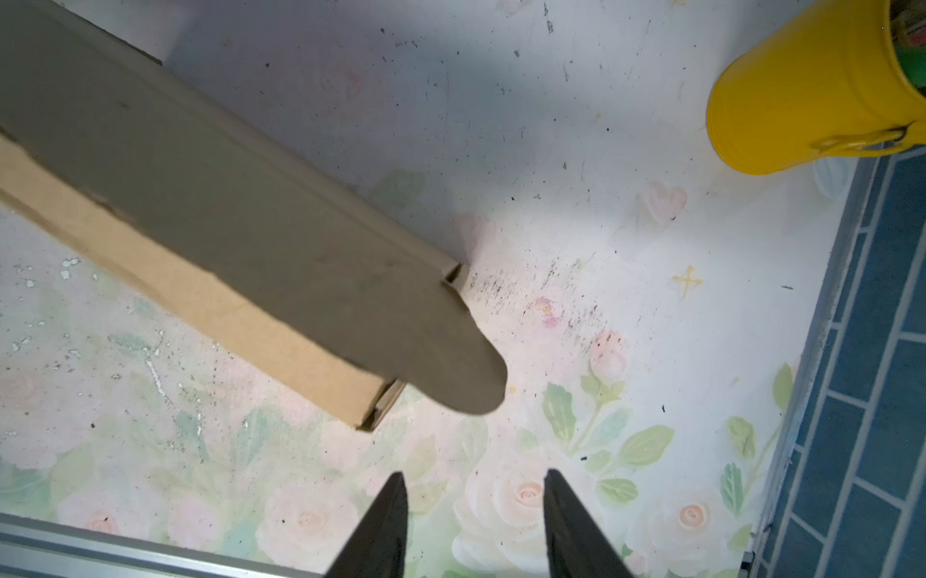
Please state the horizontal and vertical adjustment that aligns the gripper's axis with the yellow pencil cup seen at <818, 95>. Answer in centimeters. Right: 20.7 centimeters, up: 10.4 centimeters.
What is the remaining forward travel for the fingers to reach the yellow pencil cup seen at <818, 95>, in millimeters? Approx. 160 millimeters.
